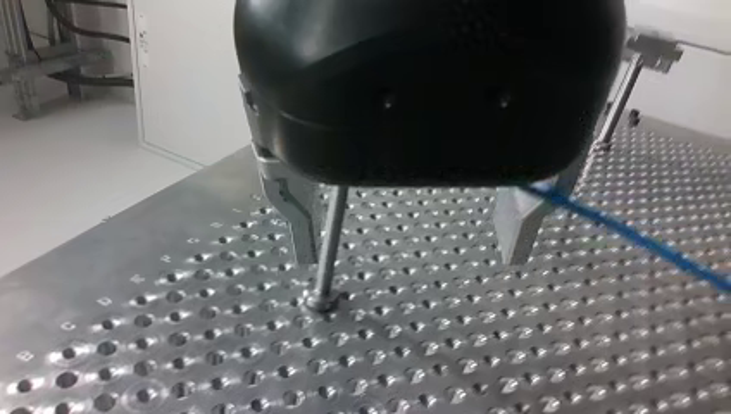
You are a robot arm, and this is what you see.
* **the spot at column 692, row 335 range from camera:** 12.0in
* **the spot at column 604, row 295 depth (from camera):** 12.7in
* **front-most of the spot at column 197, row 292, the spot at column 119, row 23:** the spot at column 197, row 292
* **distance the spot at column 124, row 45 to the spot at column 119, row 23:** 2.9in
